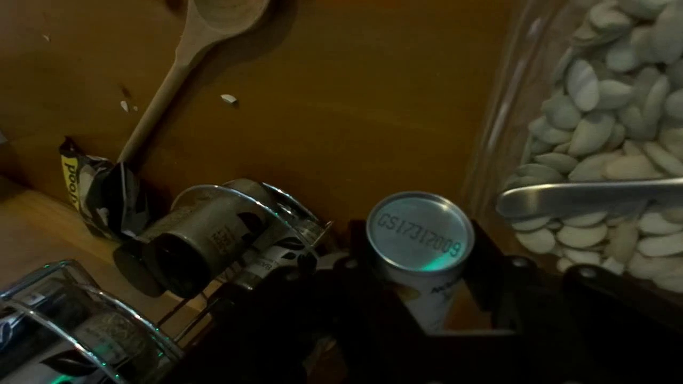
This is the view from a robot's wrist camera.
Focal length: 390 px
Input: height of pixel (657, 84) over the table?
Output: 3.3 cm.
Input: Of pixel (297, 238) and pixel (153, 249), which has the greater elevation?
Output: Pixel (153, 249).
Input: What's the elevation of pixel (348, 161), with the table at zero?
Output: 0.0 cm.
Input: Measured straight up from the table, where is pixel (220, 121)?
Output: 0.0 cm.
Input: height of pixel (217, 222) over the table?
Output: 6.9 cm.
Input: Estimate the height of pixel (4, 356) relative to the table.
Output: 18.6 cm.
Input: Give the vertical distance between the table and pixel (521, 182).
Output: 4.0 cm.
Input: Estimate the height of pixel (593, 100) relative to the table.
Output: 3.8 cm.
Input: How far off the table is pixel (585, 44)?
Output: 3.0 cm.
